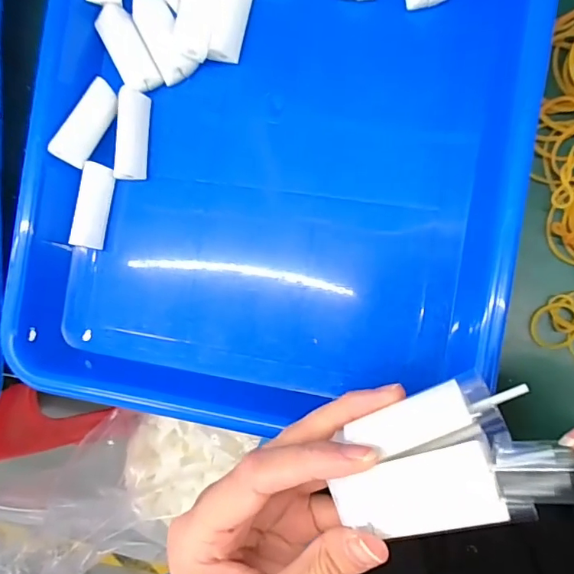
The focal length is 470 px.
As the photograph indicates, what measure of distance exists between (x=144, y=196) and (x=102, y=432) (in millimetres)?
642

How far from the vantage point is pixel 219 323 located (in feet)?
0.832

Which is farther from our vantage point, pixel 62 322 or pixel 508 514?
pixel 62 322

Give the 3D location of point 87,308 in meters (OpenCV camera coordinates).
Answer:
(-0.112, 0.012, 0.270)

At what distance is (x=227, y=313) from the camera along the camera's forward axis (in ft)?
0.831

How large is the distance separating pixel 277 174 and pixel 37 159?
0.127 metres

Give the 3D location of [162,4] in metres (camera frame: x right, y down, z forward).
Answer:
(-0.066, -0.151, 0.261)

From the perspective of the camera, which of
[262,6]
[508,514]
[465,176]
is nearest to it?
[508,514]

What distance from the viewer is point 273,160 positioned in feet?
0.841

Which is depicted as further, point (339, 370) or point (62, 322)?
point (62, 322)

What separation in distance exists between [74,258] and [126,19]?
0.441 ft

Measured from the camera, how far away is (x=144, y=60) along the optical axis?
265 mm

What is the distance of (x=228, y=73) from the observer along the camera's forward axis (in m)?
0.260

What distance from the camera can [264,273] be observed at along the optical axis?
250 mm

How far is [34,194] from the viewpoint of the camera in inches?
10.15

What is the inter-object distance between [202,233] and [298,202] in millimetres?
56

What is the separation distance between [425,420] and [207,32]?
0.715ft

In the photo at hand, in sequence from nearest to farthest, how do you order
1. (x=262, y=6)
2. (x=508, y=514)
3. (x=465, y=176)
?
(x=508, y=514) → (x=465, y=176) → (x=262, y=6)

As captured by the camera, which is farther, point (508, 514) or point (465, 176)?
point (465, 176)

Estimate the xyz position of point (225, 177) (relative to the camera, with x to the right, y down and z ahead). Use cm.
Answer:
(-3.3, -6.0, 26.3)

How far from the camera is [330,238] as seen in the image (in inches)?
9.78

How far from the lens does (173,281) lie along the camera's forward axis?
0.852ft

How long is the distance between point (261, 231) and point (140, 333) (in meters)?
0.087
